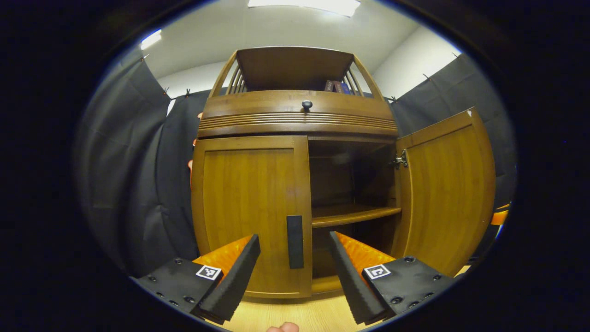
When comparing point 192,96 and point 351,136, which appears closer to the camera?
point 351,136

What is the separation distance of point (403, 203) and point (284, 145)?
381 millimetres

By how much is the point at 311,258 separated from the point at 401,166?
372mm

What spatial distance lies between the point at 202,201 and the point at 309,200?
25.3 cm

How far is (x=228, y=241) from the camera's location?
0.941 feet

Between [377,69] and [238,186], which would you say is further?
[377,69]

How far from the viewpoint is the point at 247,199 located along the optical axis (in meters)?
0.309

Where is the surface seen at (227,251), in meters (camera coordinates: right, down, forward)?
(-0.058, 0.083, 0.101)

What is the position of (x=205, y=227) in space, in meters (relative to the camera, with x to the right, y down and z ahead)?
(-0.211, 0.159, 0.283)

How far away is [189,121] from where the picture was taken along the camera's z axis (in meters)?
0.828

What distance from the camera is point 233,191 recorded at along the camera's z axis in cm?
30.9

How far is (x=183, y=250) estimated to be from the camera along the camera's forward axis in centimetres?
63.4

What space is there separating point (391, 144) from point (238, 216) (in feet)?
1.578

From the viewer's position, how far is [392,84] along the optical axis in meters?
1.139

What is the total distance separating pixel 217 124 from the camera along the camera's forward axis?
338 mm

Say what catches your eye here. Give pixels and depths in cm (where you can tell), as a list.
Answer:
- cabinet [295, 115]: 35.5 cm
- bare shelf [355, 213]

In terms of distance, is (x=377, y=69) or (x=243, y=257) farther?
(x=377, y=69)

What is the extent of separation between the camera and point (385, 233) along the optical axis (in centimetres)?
39.6
